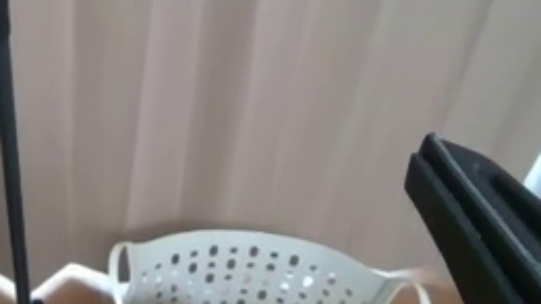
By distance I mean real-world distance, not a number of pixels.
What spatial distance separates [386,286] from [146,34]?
53.9cm

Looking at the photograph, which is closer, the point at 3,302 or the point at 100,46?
the point at 100,46

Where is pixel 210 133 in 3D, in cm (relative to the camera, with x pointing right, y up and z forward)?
(-10.7, 3.3, 120.5)

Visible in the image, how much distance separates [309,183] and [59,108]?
494 mm

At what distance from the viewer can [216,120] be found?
1.188m

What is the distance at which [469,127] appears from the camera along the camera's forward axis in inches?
52.92

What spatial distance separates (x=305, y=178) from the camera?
4.337 feet

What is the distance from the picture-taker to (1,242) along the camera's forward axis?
1279 mm

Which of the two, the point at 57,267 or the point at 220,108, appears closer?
the point at 220,108

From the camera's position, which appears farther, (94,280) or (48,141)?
(94,280)

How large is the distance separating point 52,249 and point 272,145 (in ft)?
1.613

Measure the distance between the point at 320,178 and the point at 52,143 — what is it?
0.507 m

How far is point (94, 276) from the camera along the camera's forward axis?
1.398 m

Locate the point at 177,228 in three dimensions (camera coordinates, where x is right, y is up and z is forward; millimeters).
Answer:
(-187, -155, 1362)

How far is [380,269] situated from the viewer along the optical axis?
157.2cm

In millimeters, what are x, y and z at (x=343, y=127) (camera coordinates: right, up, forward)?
(122, 43, 1258)

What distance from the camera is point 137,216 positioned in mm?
1288

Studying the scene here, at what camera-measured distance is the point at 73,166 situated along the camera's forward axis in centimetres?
123.5

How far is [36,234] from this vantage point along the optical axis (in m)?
1.259

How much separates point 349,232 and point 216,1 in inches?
24.31

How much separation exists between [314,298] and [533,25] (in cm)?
57.3
